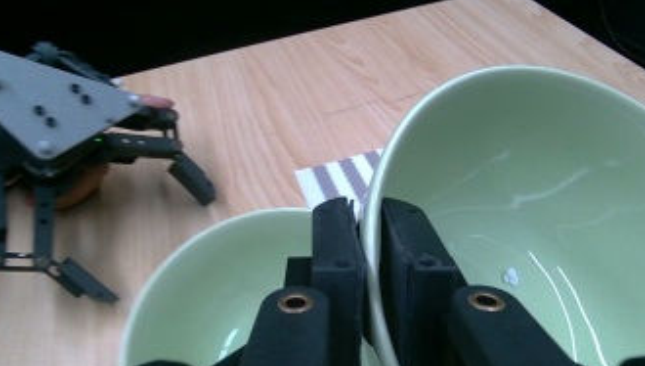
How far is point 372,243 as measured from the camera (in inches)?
3.54

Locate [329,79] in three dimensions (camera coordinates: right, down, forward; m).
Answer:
(0.007, -0.105, 0.438)

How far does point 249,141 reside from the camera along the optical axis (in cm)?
37.8

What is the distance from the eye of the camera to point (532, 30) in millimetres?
480

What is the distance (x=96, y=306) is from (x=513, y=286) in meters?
0.252

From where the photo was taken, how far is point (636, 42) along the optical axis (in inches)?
50.09

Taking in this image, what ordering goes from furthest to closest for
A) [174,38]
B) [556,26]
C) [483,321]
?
1. [174,38]
2. [556,26]
3. [483,321]

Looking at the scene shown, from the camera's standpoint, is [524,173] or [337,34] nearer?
[524,173]

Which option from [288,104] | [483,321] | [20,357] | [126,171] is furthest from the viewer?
[288,104]

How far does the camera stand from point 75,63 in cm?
24.6

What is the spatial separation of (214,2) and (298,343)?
707 millimetres

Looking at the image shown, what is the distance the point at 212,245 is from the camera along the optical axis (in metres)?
0.204

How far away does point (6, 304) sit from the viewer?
28.0 cm

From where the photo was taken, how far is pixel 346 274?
75mm

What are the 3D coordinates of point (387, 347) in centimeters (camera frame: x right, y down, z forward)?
(1.2, 3.0, 7.6)

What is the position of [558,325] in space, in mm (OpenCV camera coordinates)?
(95, 57, 165)

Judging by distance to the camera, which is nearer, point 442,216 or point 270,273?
point 442,216

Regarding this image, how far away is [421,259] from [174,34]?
0.700m

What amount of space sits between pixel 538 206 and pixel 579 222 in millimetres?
16

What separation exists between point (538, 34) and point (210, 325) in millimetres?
463

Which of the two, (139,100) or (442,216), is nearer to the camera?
(442,216)

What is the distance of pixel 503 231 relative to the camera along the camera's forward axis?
176 millimetres

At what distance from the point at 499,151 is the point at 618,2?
4.761ft
